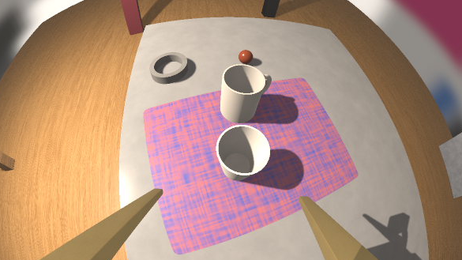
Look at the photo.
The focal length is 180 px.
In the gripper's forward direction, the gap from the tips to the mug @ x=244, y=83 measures 28.7 cm.
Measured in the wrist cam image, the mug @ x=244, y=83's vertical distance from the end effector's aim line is 11.0 cm up.
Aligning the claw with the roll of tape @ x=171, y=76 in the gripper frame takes 16.7 cm left and 13.7 cm up.
